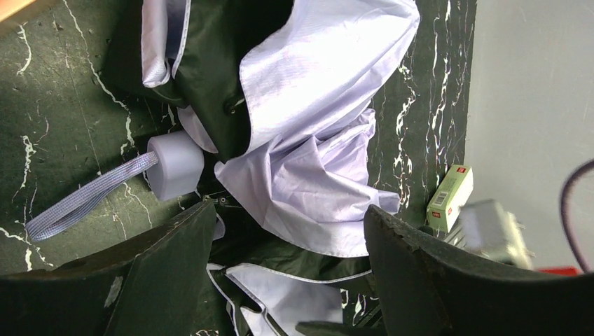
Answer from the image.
Query: For my depth test, please say which of the spot at <175, 167> and the spot at <126, 229> is the farther object. Return JSON.
Result: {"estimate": "spot at <126, 229>"}
Query: Give me the direct distance from the small green box at <450, 198> to the spot at <21, 241>. Answer in millimeters. Return JSON.
Result: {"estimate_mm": 523}
Query: How much distance separates the camera from the small green box at <450, 198> in millimeters? Return JSON.
Result: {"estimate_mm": 493}
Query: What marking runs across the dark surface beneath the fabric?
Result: White, marble-like veins
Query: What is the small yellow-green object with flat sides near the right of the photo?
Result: It is a small box.
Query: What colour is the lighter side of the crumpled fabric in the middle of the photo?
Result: Pale purple (lavender)
Query: So how far away from us is the spot at <21, 241> in this picture in millimeters? Return JSON.
Result: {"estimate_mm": 161}
